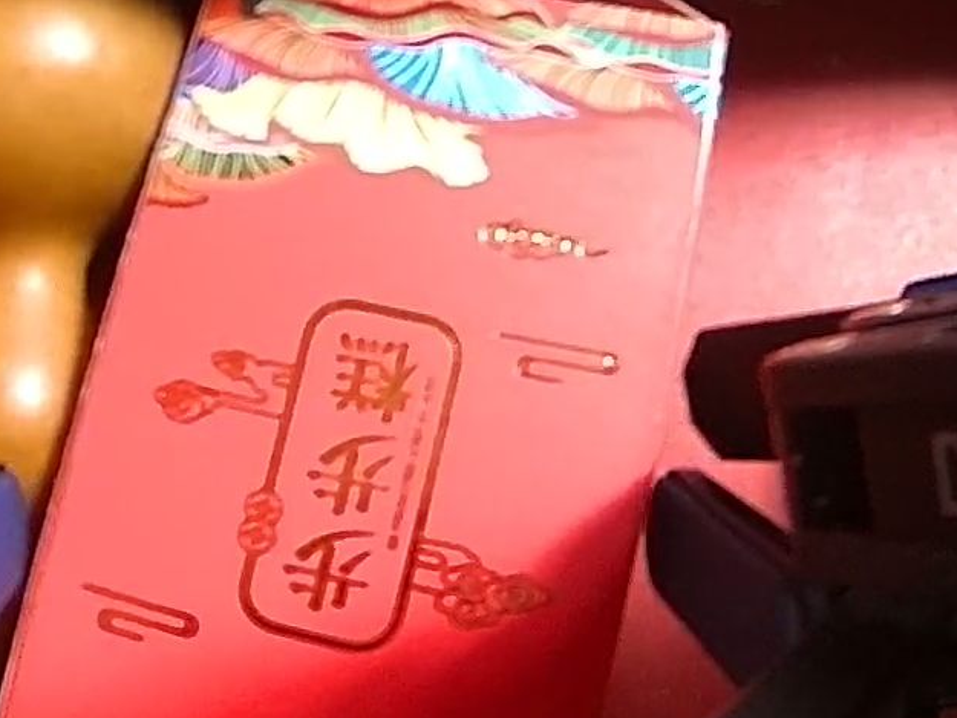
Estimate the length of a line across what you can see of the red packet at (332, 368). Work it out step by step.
Actual size ≈ 7.9 cm
Edge pixels: (107, 307), (657, 458)
Apparent size = √((657 − 107)² + (458 − 307)²) = 570 px
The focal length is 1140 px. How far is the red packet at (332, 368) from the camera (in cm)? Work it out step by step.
Distance = focal length × actual size ÷ apparent size = 1140 × 7.9 ÷ 570 = 15.8 cm
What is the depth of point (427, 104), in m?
0.163
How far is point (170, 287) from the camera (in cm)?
16.0
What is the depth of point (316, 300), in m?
0.156
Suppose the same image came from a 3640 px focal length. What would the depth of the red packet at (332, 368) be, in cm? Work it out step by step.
Distance = focal length × actual size ÷ apparent size = 3640 × 7.9 ÷ 570 = 50.4 cm
